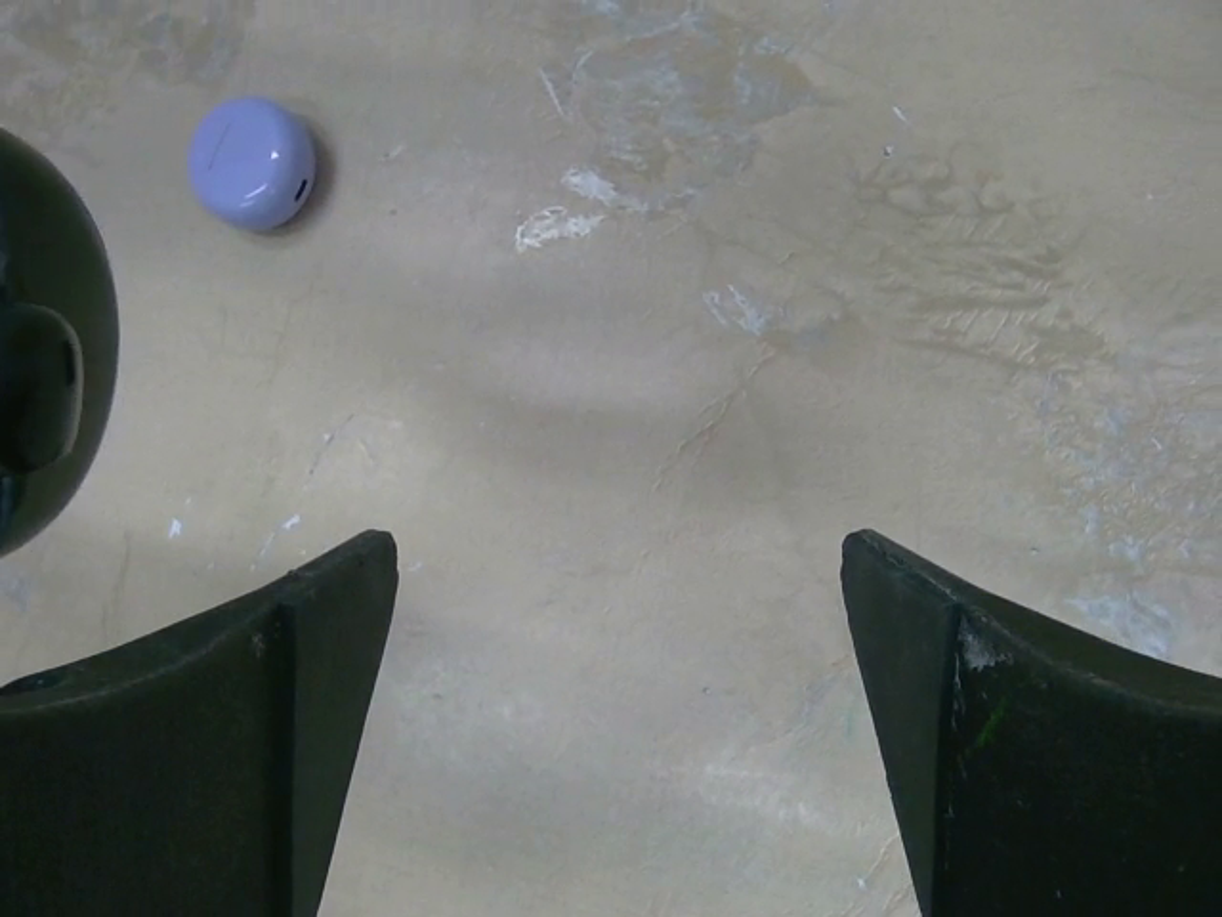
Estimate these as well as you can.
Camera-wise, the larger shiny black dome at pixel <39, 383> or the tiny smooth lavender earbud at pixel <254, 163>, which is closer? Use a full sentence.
From the camera's viewpoint, the closer of the larger shiny black dome at pixel <39, 383> and the tiny smooth lavender earbud at pixel <254, 163> is the larger shiny black dome.
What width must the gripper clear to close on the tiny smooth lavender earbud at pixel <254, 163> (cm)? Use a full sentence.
The real width of the tiny smooth lavender earbud at pixel <254, 163> is roughly 4.8 centimetres.
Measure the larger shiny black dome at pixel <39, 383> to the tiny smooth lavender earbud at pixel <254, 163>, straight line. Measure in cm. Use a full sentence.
distance from the larger shiny black dome at pixel <39, 383> to the tiny smooth lavender earbud at pixel <254, 163> is roughly 23.9 centimetres
